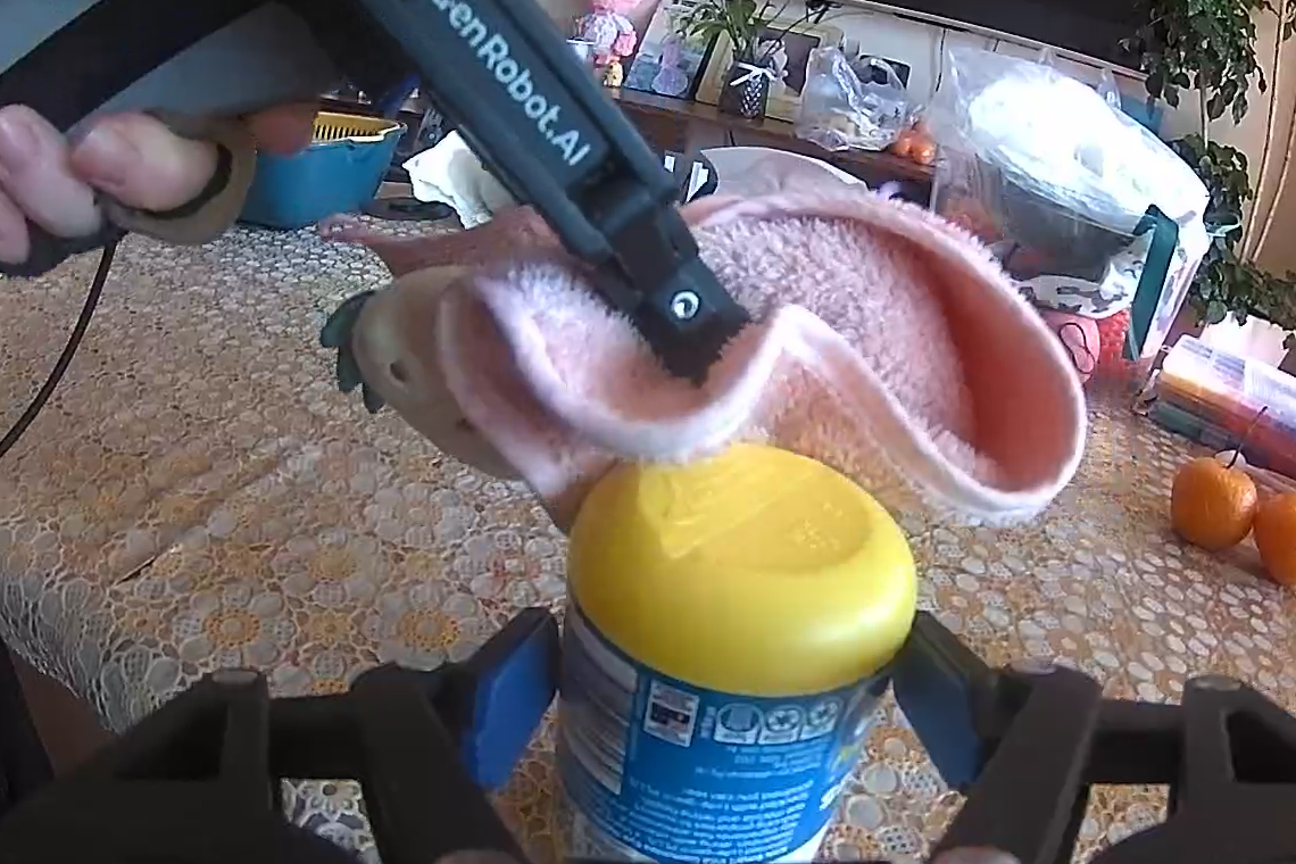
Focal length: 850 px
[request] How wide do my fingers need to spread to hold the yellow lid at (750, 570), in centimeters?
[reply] 4.8 cm
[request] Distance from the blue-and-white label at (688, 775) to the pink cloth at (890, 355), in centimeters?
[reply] 9.1 cm
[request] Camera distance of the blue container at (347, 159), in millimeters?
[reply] 594 mm
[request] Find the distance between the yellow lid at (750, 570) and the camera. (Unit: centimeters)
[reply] 10.8 cm
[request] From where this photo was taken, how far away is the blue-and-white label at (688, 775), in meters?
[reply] 0.113 m
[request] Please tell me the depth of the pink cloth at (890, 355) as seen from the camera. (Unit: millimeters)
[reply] 166 mm
